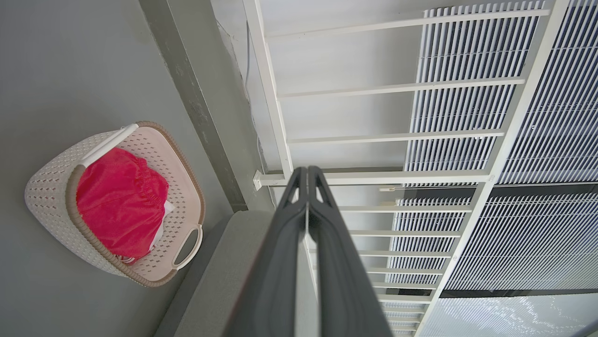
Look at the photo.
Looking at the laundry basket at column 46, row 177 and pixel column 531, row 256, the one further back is pixel column 531, row 256.
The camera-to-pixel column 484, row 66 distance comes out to sixty-eight centimetres.
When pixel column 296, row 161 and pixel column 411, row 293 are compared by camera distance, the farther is pixel column 411, row 293.
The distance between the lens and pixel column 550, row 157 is eighty-seven centimetres.
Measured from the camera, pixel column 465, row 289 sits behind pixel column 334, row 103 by forty-one centimetres.
